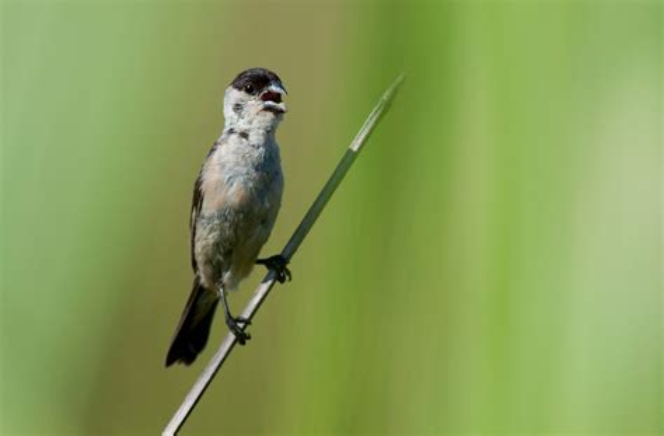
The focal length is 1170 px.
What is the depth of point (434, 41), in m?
0.218
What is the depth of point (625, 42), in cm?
20.2
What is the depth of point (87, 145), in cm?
26.1
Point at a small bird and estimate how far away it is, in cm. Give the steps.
Pixel: (233, 209)
Edge pixels: (188, 363), (266, 69)
Size in the image = √((266 − 188)² + (363 − 69)²) = 304 px
Actual size ≈ 10.8 cm
Depth = focal length × actual size / size in the image = 1170 × 10.8 / 304 = 41.6 cm
